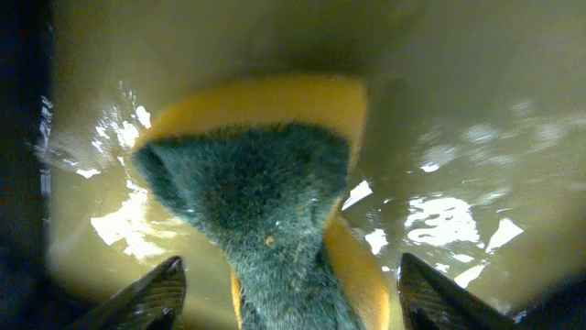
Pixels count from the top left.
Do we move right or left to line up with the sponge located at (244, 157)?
left
